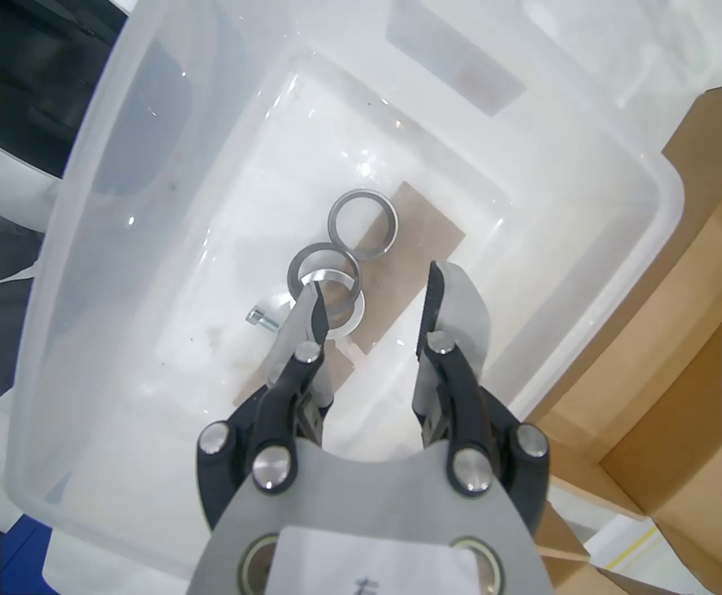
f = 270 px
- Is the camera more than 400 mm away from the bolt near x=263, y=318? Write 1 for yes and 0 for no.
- 0
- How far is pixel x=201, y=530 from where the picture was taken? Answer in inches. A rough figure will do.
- It's about 10 in away.
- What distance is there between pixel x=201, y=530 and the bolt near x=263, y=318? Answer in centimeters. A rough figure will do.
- Around 26 cm.
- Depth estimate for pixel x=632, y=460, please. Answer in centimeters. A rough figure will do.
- 26 cm, roughly.
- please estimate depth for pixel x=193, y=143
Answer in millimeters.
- About 154 mm.
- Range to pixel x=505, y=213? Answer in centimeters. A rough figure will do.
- It's 20 cm away.
